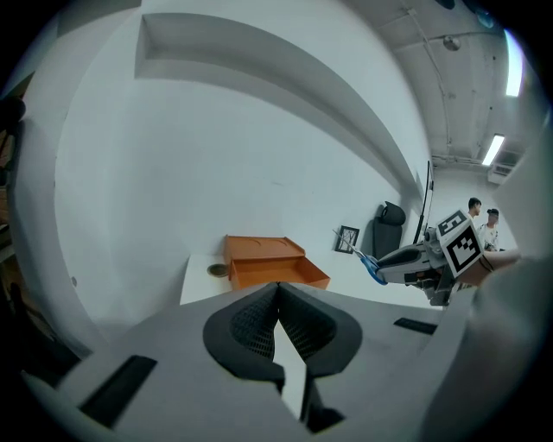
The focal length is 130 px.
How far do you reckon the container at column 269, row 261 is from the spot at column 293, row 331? around 32.4cm
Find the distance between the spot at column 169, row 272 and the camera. around 38.2cm
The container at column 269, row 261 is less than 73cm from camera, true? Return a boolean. true
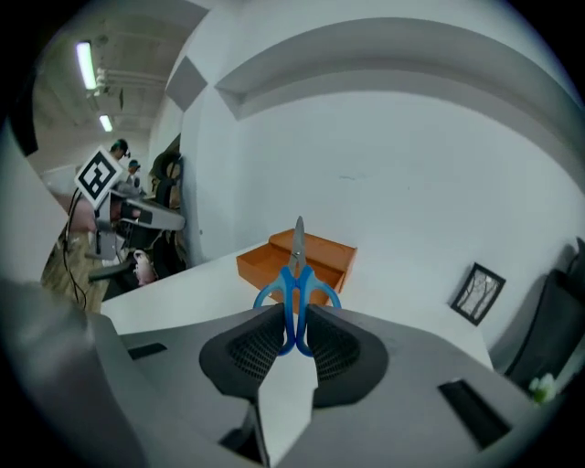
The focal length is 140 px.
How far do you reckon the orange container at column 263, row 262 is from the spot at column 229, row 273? around 10.7cm
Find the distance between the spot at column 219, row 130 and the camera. around 55.8cm
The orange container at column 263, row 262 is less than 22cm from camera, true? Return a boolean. false
